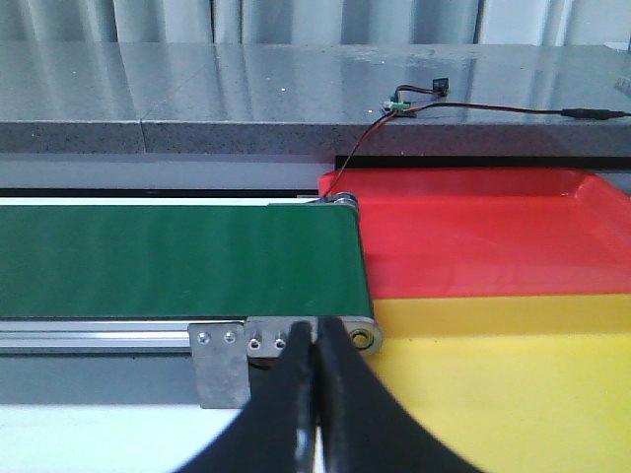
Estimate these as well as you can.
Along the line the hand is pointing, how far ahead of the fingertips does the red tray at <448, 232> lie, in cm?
38.0cm more.
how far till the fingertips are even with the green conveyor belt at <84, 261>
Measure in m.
0.210m from the fingertips.
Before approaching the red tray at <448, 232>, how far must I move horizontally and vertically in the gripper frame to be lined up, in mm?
You'd move 137mm to the right and 115mm down.
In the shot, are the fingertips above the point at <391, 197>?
No.
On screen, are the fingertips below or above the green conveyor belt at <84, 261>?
In the shot, the fingertips are below the green conveyor belt at <84, 261>.
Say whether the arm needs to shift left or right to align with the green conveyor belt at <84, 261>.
Left, as far as I can tell.
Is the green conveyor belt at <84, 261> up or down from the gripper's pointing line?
The gripper should go down.
